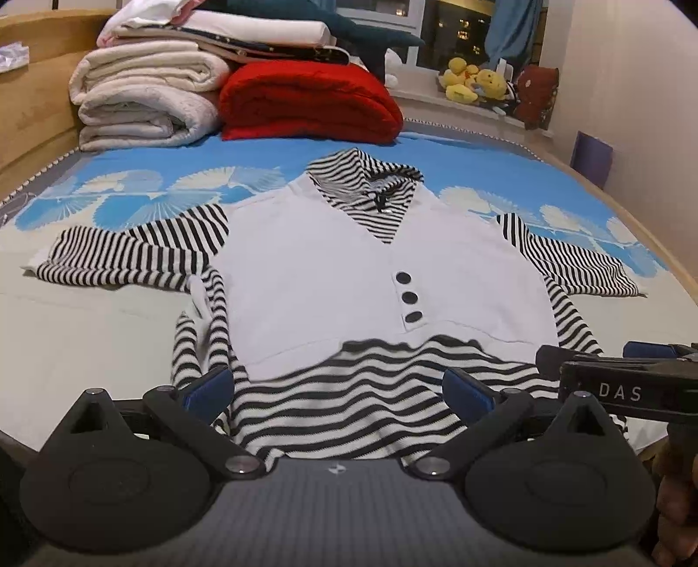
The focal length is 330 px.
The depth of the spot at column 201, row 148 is 0.833 m.
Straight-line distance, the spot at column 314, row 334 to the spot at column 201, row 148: 0.784 m.
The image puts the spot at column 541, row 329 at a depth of 0.363 m.
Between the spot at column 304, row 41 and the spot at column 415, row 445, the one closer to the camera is the spot at column 415, row 445.
